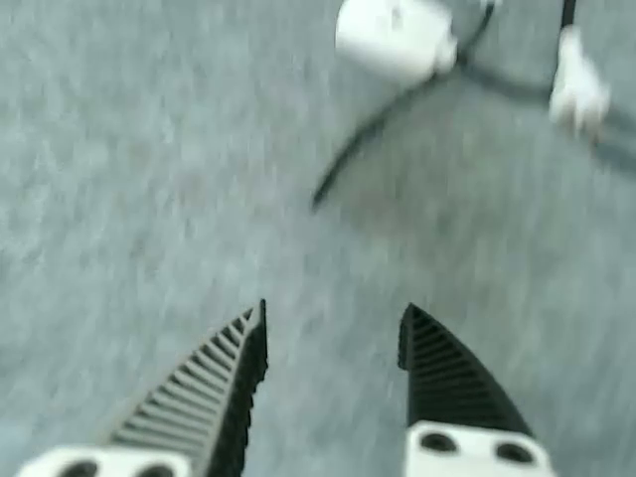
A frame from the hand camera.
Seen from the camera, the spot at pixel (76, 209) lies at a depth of 0.217 m.
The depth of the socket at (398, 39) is 0.206 m.
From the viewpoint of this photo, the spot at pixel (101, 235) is 0.215 m away.
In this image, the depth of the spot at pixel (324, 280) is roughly 0.210 m.
